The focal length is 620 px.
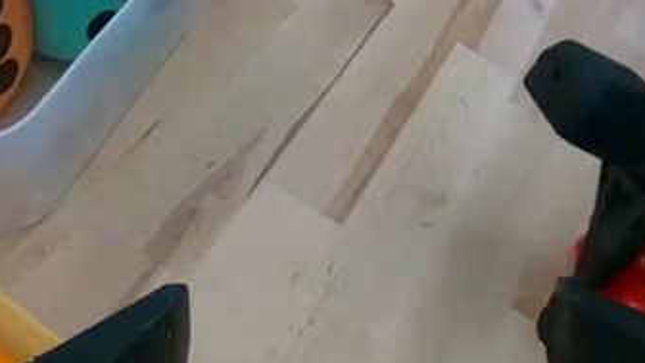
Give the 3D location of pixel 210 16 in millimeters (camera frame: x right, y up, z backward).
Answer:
(-61, 89, -336)

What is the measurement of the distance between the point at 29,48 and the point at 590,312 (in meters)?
0.245

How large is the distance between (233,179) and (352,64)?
10.4 centimetres

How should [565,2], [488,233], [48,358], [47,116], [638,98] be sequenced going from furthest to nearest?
[565,2] > [488,233] > [638,98] > [47,116] > [48,358]

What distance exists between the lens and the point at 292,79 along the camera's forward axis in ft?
1.081

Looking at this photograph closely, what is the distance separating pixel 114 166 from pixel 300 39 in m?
0.129

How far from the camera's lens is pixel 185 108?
0.991ft

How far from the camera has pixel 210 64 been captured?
0.320 m

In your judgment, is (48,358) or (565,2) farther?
(565,2)

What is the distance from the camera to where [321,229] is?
0.289 m

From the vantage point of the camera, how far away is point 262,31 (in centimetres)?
34.1

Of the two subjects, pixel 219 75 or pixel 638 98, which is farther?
pixel 219 75

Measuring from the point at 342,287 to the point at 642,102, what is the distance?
0.463 feet

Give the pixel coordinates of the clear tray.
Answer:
[102, 77]

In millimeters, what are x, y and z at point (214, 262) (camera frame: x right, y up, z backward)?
(-47, -35, -266)

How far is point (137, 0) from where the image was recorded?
223 millimetres

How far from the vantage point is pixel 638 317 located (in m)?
0.088

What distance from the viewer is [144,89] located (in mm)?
300
